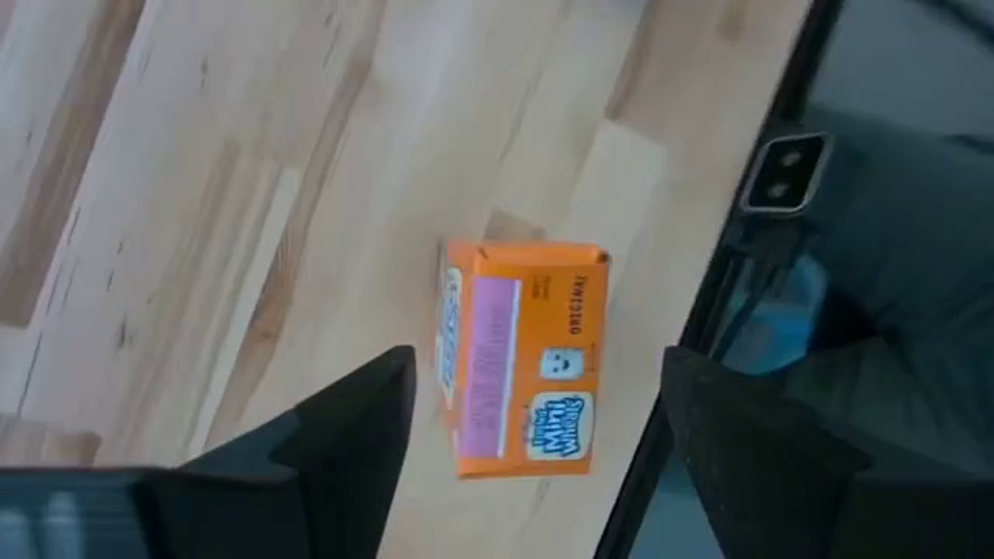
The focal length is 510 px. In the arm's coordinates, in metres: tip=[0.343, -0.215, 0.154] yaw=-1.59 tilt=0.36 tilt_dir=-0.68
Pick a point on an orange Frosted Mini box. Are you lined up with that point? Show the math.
Orange Frosted Mini box: at (522, 302)
Going straight down, the gripper lands at: (504, 340)
Error right in the image ≈ 0.006 m
Error up in the image ≈ 0.011 m
Image right, in the arm's axes = (cos(yaw), sin(yaw)) = (cos(-1.59), sin(-1.59)) = (-0.019, -1.000)
Image up, in the arm's axes = (-sin(yaw), cos(yaw)) = (1.000, -0.019)
Move = error right * image right + error up * image up = 0.006 * (-0.019, -1.000) + 0.011 * (1.000, -0.019) = (0.011, -0.006) m
Target = tip + move = (0.343, -0.215) + (0.011, -0.006) = (0.354, -0.221) m
Length of the move = sqrt(0.011^2 + (-0.006)^2) = 0.013 m
Lined up (within 0.02 m)? 0.013 < 0.02, so yes
